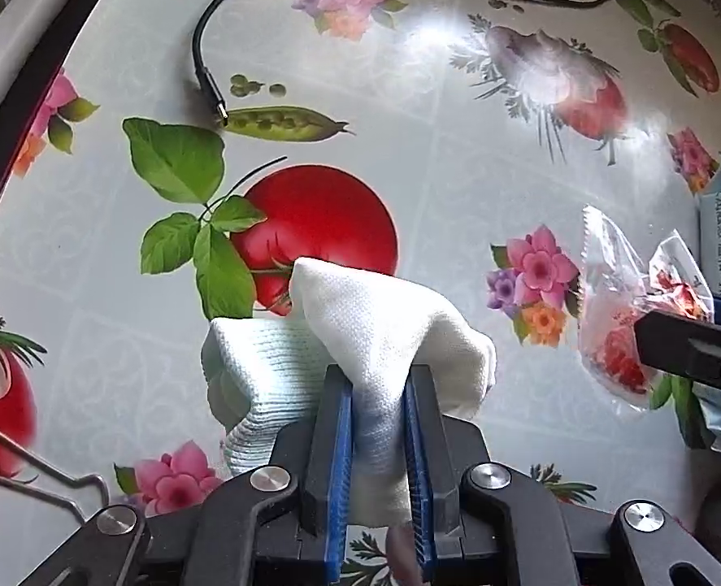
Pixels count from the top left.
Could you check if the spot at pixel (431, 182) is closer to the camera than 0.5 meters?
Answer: yes
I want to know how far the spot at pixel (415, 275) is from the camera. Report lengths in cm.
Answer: Roughly 20.9 centimeters from the viewpoint.
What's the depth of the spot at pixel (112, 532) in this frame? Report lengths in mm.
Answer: Close to 66 millimeters.
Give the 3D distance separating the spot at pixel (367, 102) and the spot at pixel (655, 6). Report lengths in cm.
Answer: Roughly 30.1 centimeters.
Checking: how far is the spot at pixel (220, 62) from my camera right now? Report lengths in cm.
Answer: It's about 20.7 centimeters away.
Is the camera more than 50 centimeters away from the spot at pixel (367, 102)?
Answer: no
